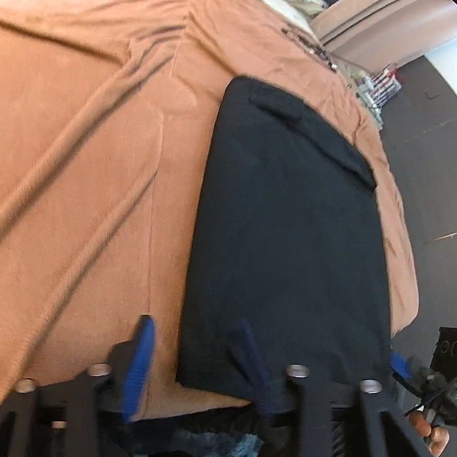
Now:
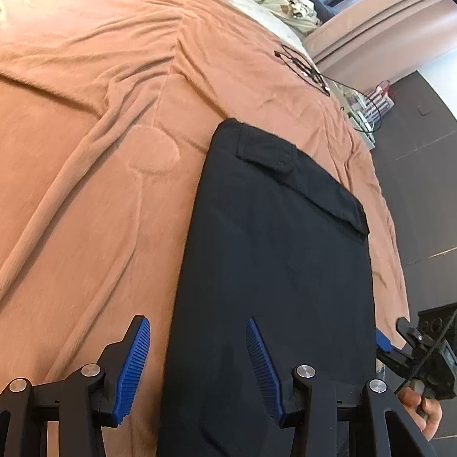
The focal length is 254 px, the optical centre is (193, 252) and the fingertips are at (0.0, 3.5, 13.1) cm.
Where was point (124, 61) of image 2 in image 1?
[142, 25]
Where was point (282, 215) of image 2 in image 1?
[294, 154]
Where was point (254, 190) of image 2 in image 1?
[267, 130]
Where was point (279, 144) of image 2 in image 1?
[288, 96]
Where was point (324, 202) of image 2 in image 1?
[332, 151]
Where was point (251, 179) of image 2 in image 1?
[264, 121]
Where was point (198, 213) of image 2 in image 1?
[216, 146]
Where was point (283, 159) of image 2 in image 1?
[292, 107]
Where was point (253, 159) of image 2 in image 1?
[264, 105]
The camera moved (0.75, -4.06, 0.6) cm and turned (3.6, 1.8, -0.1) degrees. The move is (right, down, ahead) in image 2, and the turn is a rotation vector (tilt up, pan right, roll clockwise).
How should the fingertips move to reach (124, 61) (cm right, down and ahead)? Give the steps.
Same point in image 1: (142, 25)
Lens distortion: too large to triangulate
Depth: about 18.8 cm
Right of the camera: about -6.6 cm
Down from the camera: about -18.5 cm
From the fingertips = (right, down, depth) - fingertips = (-6.6, -18.5, 18.8) - (0.0, 3.5, 13.1) = (-6.6, -22.0, 5.7) cm
Between the fingers? no
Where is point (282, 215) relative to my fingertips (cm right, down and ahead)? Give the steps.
Same point in image 1: (294, 154)
Lens distortion: too large to triangulate
Depth: about 20.2 cm
Right of the camera: about 7.5 cm
Down from the camera: about -3.1 cm
From the fingertips = (right, down, depth) - fingertips = (7.5, -3.1, 20.2) - (0.0, 3.5, 13.1) = (7.5, -6.6, 7.1) cm
Between the fingers? no
